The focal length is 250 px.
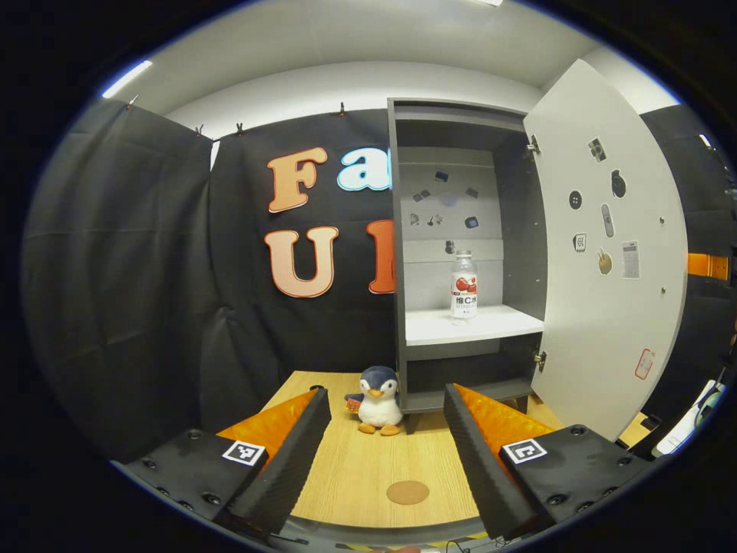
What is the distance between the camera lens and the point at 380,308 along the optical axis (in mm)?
969

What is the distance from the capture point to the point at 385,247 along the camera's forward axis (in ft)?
3.10

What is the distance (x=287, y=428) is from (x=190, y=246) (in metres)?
1.04

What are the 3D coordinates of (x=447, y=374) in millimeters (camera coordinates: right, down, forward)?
(230, 331, 659)

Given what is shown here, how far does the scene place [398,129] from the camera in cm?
54.2

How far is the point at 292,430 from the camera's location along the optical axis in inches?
3.63

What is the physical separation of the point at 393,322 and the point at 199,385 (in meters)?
0.89

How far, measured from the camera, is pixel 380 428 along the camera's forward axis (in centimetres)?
60.0

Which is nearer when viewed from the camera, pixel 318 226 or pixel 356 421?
pixel 356 421

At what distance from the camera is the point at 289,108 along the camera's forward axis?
0.94 metres

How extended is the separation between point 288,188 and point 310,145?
0.830 feet

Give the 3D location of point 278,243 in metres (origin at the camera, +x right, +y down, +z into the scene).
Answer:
(-0.380, -0.155, 0.988)

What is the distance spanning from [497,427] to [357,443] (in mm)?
636

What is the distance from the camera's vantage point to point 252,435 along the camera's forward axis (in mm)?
81

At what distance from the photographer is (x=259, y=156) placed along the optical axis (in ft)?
3.17

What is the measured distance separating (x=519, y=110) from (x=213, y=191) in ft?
3.99

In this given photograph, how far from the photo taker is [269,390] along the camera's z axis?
1050 mm

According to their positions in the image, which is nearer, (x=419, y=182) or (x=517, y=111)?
(x=517, y=111)

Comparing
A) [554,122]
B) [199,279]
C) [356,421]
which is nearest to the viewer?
[554,122]

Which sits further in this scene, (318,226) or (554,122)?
(318,226)

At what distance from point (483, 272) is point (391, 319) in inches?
16.21

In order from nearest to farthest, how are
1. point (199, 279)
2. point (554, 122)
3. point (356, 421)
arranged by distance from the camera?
point (554, 122)
point (356, 421)
point (199, 279)

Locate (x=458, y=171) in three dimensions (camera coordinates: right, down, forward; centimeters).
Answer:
(29.9, -41.0, 73.9)
